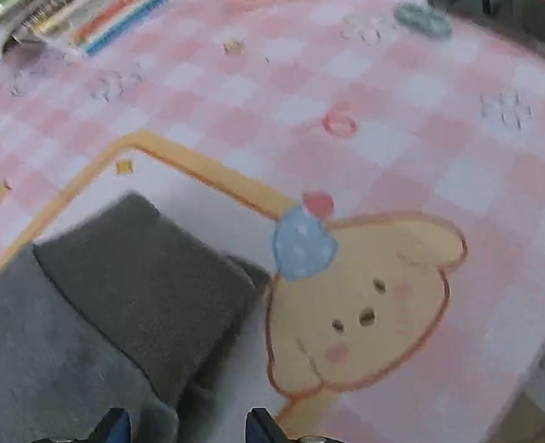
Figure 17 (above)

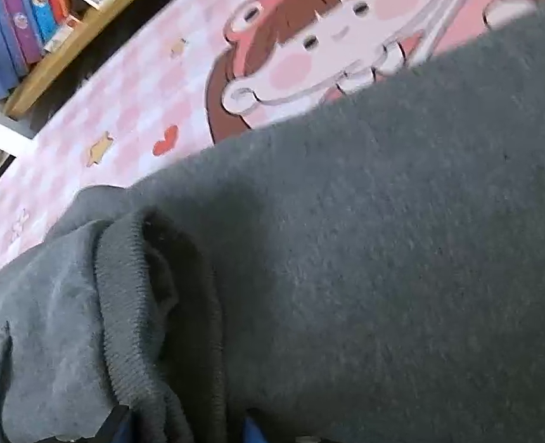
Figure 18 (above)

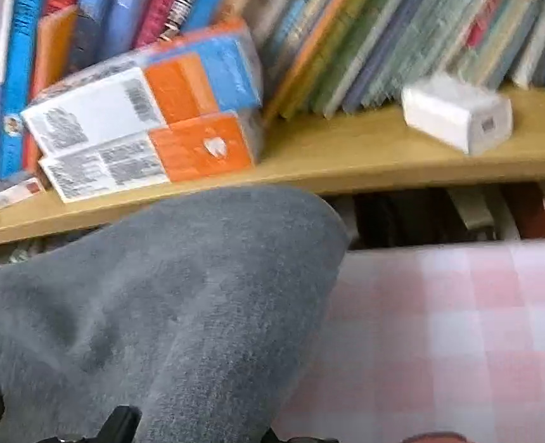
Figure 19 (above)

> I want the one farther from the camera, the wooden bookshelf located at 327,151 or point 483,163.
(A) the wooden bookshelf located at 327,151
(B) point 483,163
(A) the wooden bookshelf located at 327,151
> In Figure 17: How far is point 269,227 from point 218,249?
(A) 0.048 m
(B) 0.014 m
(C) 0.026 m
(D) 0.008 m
(C) 0.026 m
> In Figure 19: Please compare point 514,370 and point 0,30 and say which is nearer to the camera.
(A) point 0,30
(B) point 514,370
(B) point 514,370
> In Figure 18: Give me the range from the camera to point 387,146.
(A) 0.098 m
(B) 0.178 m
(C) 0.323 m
(B) 0.178 m
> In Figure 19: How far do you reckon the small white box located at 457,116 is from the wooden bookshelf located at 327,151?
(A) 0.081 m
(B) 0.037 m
(A) 0.081 m
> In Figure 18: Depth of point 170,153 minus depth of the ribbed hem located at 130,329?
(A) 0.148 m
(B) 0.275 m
(A) 0.148 m
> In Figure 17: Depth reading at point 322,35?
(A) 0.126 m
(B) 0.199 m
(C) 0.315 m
(C) 0.315 m
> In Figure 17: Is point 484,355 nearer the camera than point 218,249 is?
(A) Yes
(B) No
(A) Yes
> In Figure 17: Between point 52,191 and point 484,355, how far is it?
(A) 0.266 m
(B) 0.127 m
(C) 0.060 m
(A) 0.266 m
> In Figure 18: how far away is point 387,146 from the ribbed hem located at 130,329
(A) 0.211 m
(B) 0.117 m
(B) 0.117 m
